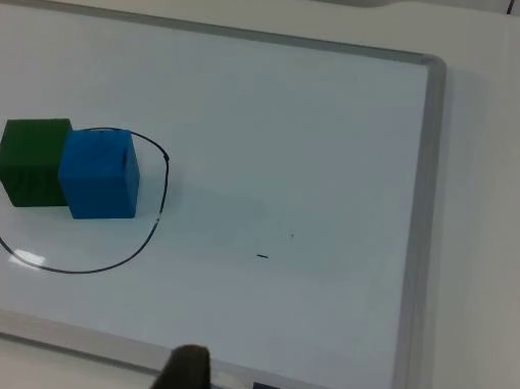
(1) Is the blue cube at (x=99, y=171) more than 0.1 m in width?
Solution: no
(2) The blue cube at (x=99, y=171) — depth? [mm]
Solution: 445 mm
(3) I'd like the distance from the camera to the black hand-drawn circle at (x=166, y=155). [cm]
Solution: 53.0 cm
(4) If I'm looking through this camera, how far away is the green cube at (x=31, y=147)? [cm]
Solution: 46.3 cm
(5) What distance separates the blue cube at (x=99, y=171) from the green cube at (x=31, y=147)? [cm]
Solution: 6.0 cm
